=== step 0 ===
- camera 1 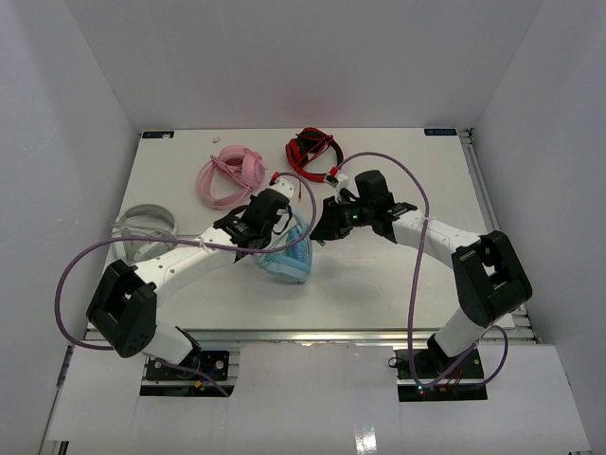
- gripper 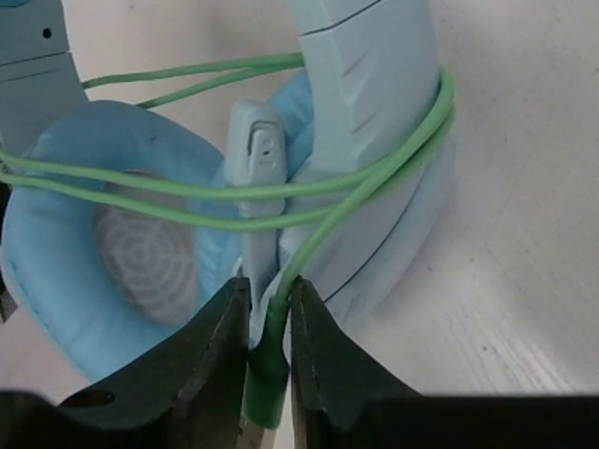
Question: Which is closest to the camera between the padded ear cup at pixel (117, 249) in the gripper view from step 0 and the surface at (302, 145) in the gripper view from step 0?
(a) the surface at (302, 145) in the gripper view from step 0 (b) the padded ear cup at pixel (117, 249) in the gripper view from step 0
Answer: a

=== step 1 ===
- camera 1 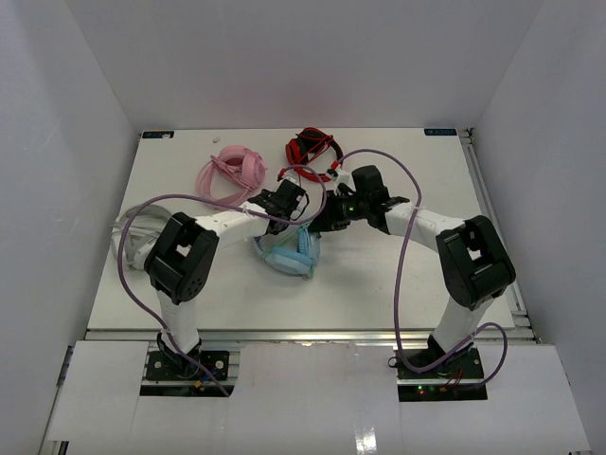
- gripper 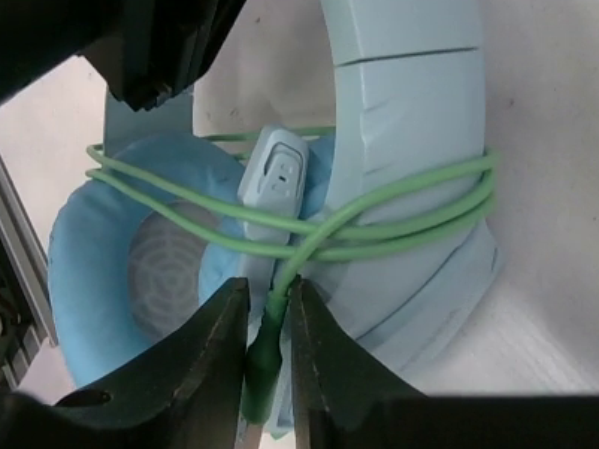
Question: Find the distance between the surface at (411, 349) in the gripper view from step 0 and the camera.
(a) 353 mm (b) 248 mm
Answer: b

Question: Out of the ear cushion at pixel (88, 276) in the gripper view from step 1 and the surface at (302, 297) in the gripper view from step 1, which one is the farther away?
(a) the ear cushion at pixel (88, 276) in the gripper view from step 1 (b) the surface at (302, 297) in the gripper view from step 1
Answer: a

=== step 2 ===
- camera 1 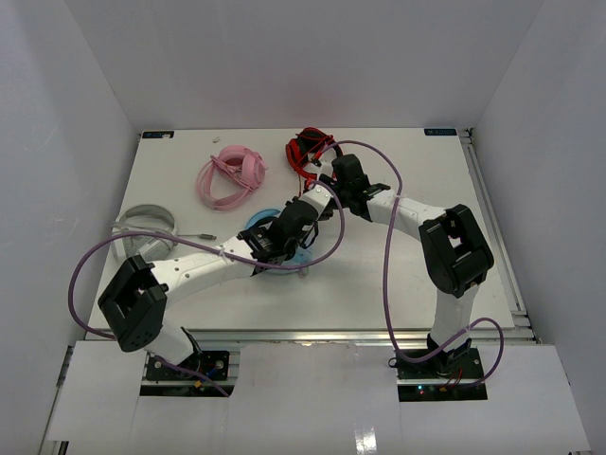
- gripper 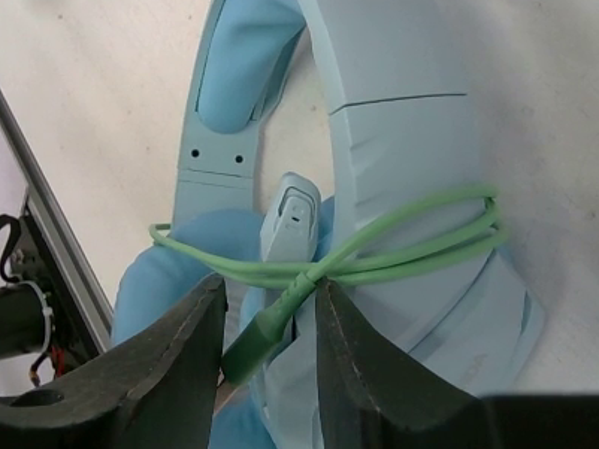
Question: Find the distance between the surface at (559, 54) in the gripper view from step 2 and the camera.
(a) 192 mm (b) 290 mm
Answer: a

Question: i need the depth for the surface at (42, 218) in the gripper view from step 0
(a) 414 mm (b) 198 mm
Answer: b

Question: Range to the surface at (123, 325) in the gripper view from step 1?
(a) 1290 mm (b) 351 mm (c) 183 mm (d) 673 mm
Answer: c

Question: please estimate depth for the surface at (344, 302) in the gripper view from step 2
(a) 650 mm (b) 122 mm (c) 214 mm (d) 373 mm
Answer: b

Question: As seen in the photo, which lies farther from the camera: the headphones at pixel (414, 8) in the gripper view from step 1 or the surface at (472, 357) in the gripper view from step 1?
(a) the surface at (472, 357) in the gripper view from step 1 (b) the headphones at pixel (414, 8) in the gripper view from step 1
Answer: a

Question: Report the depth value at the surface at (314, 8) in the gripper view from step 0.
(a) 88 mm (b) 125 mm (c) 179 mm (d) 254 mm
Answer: b

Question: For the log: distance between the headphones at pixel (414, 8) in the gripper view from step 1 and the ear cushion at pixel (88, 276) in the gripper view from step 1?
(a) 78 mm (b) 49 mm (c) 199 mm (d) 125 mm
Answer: d

